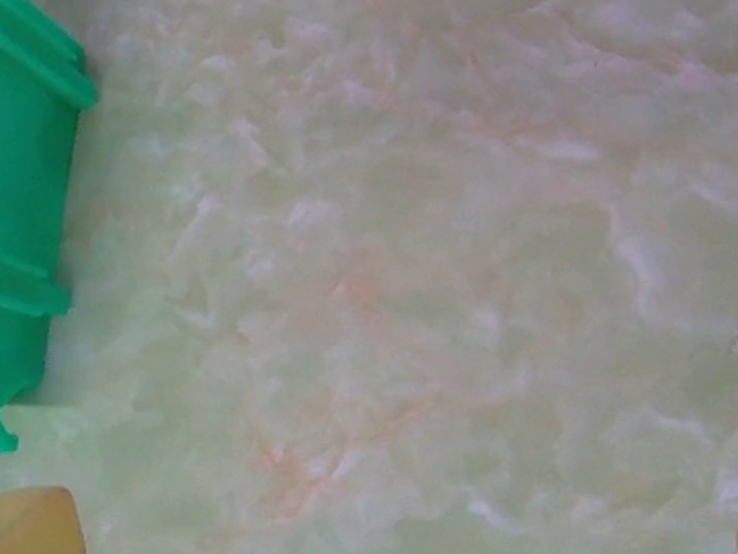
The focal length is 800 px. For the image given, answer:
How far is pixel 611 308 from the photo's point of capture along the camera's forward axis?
27.5 cm

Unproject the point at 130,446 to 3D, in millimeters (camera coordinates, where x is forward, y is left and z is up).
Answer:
(307, 89, -62)

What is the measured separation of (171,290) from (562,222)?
152 millimetres

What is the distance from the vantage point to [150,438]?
0.305 metres

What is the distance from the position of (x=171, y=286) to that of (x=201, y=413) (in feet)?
0.167

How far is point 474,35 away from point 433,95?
0.097ft

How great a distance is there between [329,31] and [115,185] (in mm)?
109

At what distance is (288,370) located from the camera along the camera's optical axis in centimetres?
29.8

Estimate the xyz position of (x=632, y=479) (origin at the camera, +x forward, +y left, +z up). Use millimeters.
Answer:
(263, -86, -65)

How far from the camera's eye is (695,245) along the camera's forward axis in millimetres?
273

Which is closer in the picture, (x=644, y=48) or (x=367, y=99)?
(x=644, y=48)

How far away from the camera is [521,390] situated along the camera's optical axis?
0.277 metres

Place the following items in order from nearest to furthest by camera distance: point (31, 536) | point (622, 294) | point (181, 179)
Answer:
point (31, 536), point (622, 294), point (181, 179)

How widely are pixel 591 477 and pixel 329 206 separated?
0.135 metres

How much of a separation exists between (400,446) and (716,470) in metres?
0.103

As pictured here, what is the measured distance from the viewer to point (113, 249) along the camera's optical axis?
1.069 feet

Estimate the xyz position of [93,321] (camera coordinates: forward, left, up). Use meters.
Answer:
(0.321, 0.109, -0.017)

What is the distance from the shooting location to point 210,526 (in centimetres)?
29.3

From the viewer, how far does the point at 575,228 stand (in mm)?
284

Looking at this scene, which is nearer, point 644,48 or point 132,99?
point 644,48

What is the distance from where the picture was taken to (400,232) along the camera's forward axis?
299 mm

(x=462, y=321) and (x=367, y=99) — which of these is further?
(x=367, y=99)

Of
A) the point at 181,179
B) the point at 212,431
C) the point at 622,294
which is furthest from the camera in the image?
the point at 181,179
